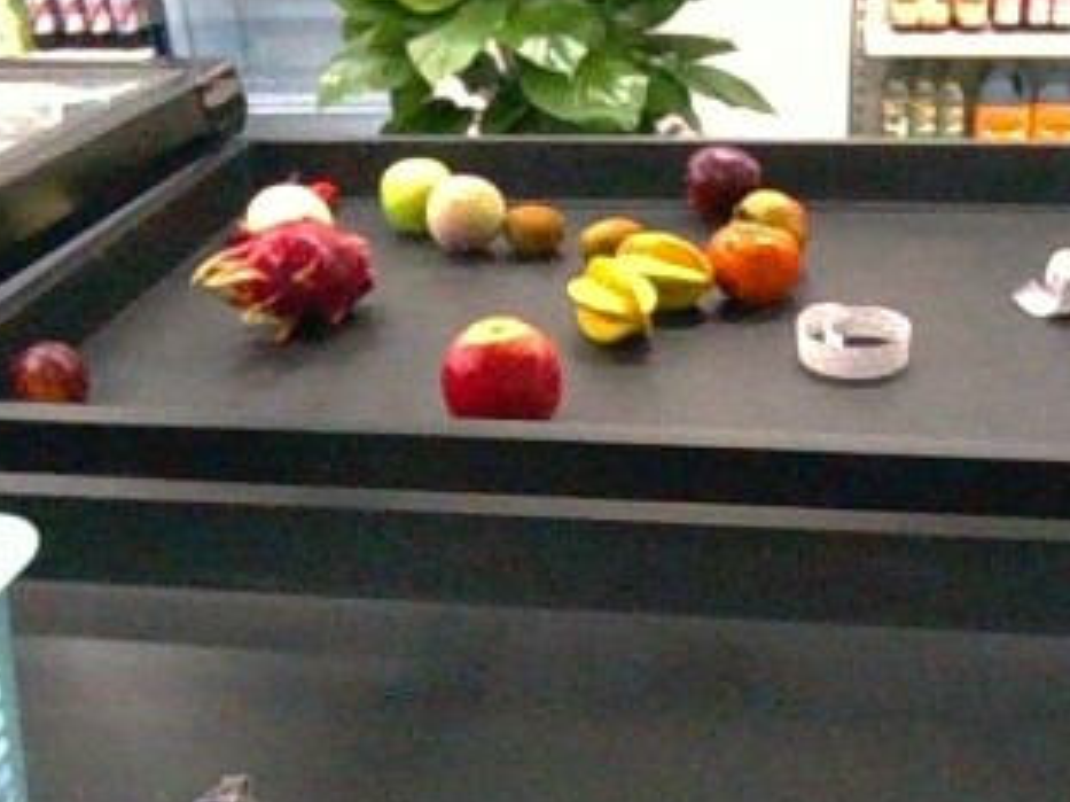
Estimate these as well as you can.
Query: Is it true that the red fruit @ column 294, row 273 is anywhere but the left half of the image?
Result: no
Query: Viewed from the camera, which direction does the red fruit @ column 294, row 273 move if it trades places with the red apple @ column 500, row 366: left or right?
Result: right
